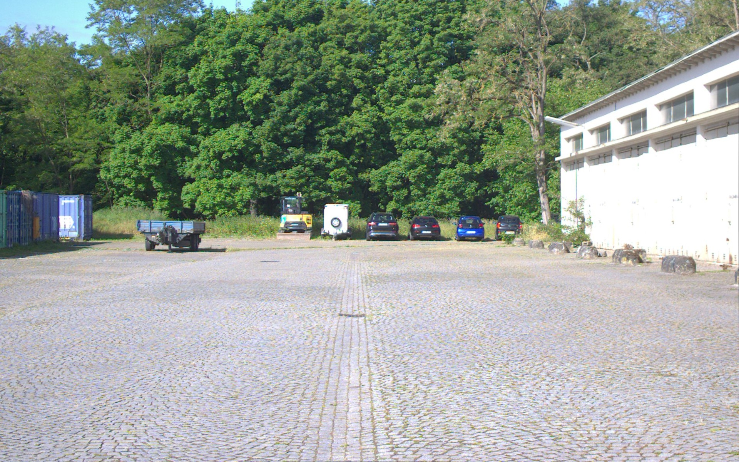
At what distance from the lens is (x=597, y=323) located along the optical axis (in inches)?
696

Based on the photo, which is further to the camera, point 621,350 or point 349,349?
point 349,349

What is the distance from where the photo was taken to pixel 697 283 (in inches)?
1037

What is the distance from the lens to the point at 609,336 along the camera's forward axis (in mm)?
15897

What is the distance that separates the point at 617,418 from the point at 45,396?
489 cm

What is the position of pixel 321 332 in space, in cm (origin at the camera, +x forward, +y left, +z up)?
(1797, 63, -144)

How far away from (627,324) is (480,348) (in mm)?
3026

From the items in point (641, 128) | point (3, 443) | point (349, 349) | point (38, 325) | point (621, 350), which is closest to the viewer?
point (3, 443)

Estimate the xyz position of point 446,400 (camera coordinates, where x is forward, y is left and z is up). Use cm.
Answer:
(1088, -66, -143)

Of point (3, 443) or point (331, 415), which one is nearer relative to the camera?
point (3, 443)

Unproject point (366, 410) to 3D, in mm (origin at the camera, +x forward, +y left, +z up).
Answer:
(10675, 3, -1480)

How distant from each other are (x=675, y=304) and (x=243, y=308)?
7.05 m

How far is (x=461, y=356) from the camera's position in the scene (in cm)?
1429

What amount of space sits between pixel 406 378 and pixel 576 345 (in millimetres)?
3161

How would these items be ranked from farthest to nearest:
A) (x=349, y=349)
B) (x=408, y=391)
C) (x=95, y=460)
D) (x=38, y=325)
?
(x=38, y=325) > (x=349, y=349) > (x=408, y=391) > (x=95, y=460)

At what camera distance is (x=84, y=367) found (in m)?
13.5

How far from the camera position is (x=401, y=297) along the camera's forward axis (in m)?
25.1

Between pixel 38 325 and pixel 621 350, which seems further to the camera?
pixel 38 325

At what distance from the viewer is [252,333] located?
57.8ft

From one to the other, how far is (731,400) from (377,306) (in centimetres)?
1299

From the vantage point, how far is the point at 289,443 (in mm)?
9007

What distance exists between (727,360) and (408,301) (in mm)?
11378

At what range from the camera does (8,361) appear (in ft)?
46.4
